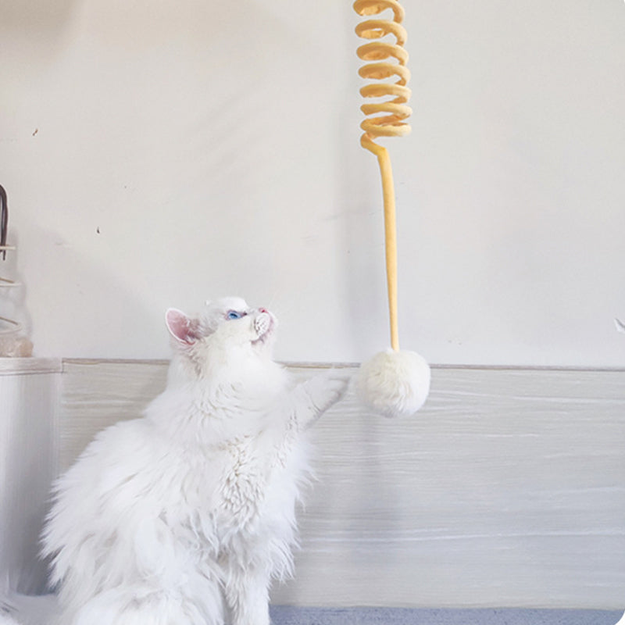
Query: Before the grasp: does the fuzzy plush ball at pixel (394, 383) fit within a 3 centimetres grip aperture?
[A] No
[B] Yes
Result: A
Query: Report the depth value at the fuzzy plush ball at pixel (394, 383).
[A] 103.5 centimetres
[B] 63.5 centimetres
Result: A
